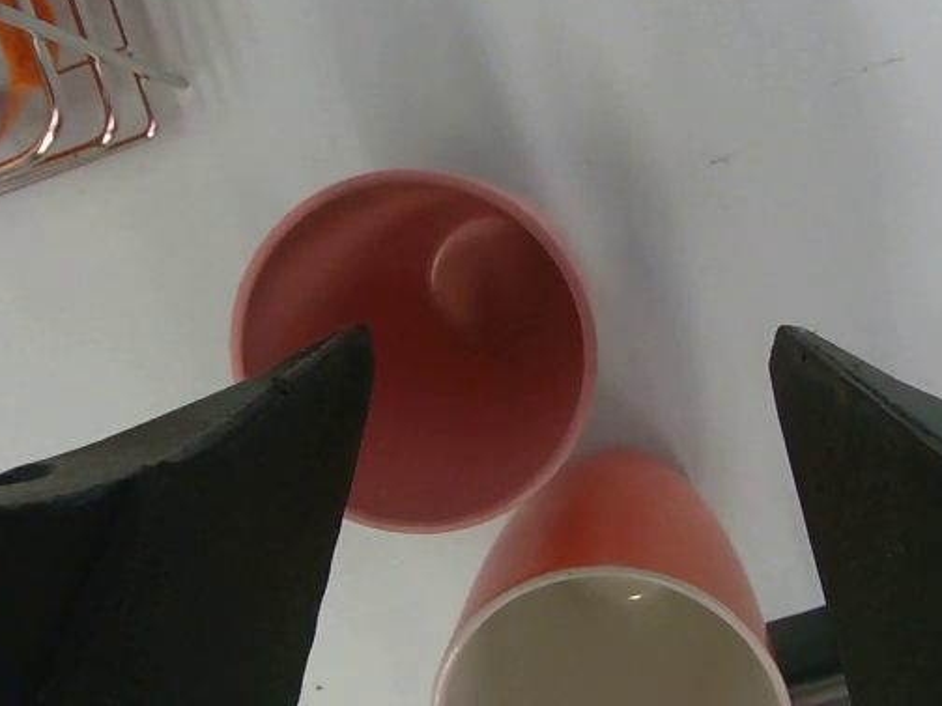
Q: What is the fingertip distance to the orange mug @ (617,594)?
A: around 14 cm
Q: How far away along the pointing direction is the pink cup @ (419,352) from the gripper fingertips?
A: around 5 cm
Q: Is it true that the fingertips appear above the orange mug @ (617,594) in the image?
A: yes
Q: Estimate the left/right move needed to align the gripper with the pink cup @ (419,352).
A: 5 cm left
